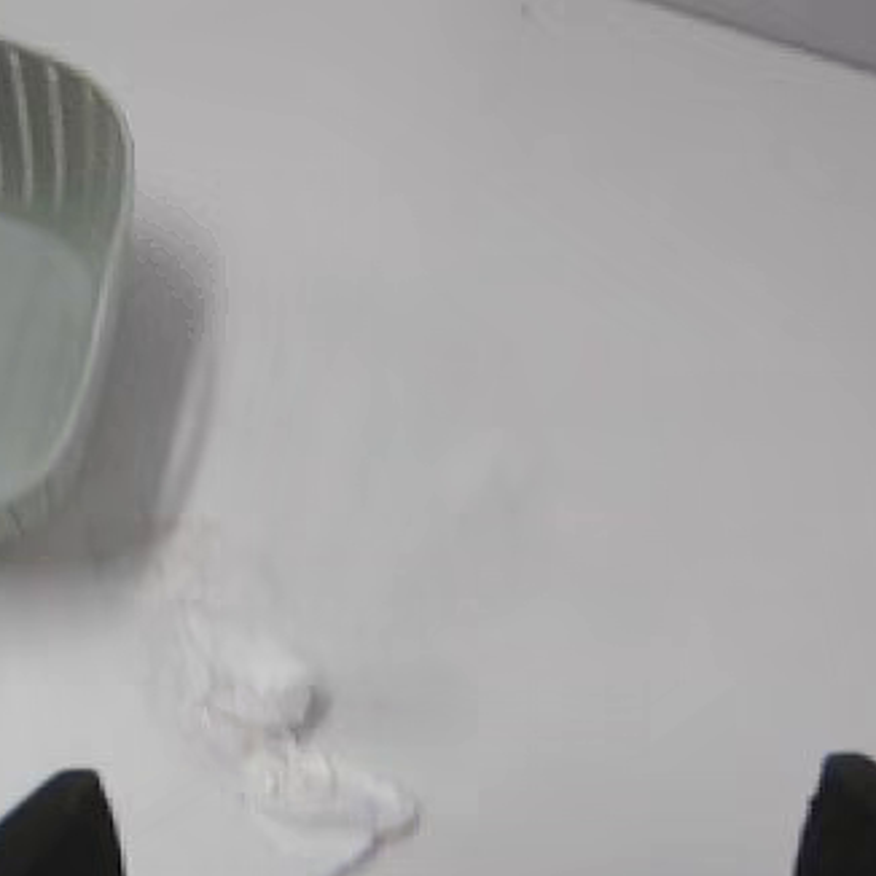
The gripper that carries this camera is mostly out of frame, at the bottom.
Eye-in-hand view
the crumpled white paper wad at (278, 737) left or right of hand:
left
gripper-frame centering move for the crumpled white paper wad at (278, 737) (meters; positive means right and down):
-0.06, 0.15
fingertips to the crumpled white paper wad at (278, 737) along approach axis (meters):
0.27
